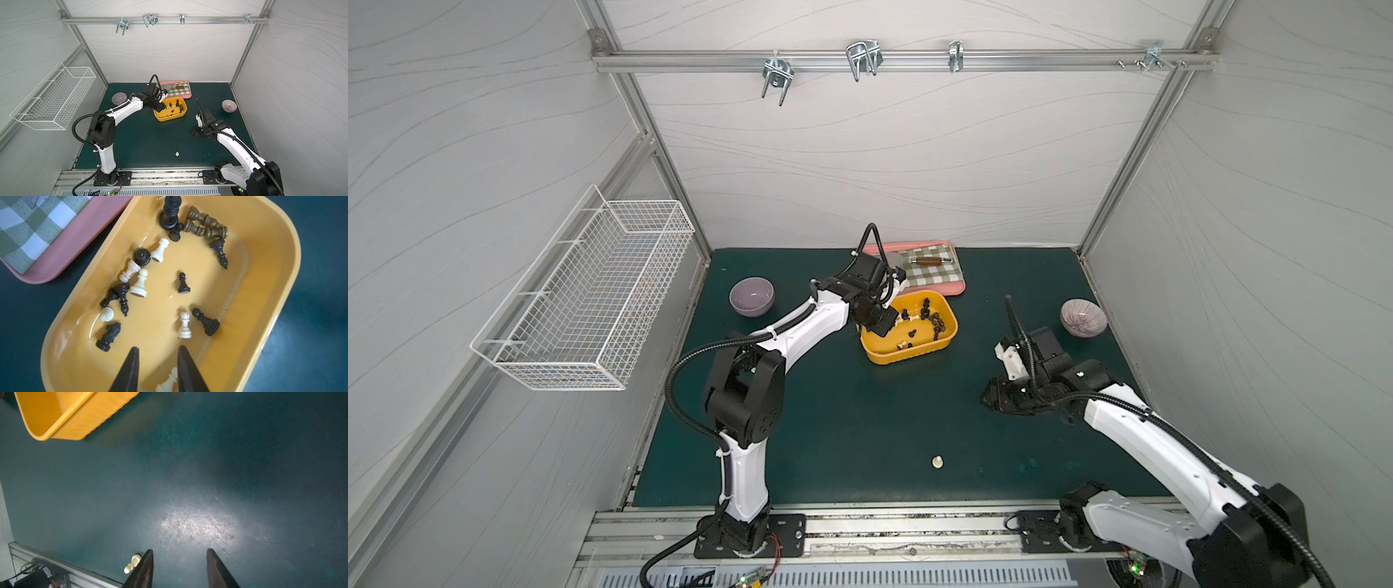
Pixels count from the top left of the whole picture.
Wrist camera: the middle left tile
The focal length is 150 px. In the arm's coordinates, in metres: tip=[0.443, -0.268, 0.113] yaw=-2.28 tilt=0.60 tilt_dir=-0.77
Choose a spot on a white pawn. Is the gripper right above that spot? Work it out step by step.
White pawn: pixel (165, 387)
Going straight down, the gripper lands at: (155, 325)
Gap right in the image ~ 0.011 m
Gap up in the image ~ -0.060 m
Image right, in the arm's axes = (cos(yaw), sin(yaw)) = (cos(-2.28), sin(-2.28)) = (-0.651, -0.759)
Image up, in the arm's axes = (-sin(yaw), cos(yaw)) = (0.759, -0.651)
Move = gap right * image right + gap up * image up = 0.011 * (-0.651, -0.759) + (-0.060) * (0.759, -0.651) = (-0.053, 0.031) m
New position = tip + move = (0.443, -0.268) + (-0.053, 0.031) = (0.390, -0.237) m
Length of the move = sqrt((-0.053)**2 + 0.031**2) = 0.061 m
Lined up (within 0.02 m)? 0.061 >= 0.02, so no
